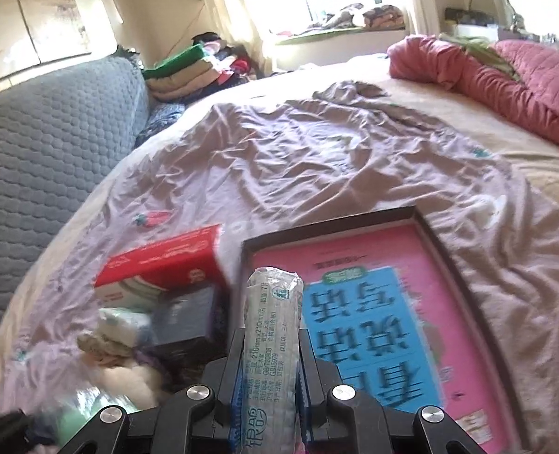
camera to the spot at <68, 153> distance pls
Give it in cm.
Roughly 83.2 centimetres
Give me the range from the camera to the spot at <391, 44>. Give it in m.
Roughly 2.375 metres
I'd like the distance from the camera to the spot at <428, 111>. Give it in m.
Roughly 0.658 metres
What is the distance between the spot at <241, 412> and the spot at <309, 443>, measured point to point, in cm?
Roughly 2.8 centimetres
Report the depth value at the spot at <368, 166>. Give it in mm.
Roughly 428 millimetres
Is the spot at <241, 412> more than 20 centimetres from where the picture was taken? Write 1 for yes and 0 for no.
0
